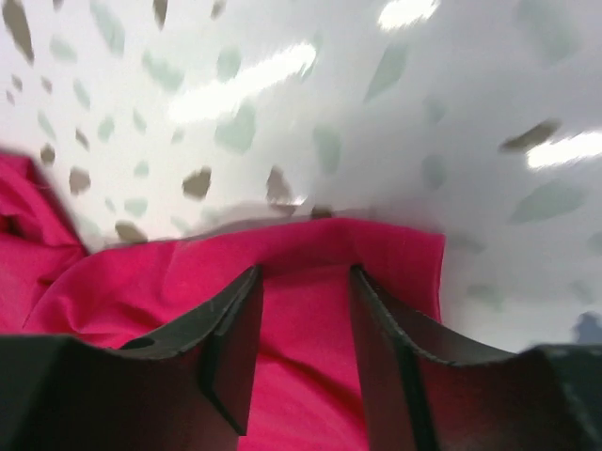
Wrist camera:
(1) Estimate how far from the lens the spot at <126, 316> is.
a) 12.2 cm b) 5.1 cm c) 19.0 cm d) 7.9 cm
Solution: c)
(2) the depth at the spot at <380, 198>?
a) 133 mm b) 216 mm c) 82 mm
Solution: a)
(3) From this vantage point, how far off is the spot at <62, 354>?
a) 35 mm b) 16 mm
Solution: a)
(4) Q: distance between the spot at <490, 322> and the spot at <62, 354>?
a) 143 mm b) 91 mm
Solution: a)
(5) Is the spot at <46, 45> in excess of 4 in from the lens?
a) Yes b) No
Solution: a)
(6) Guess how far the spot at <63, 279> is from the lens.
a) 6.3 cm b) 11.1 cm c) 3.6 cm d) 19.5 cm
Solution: d)
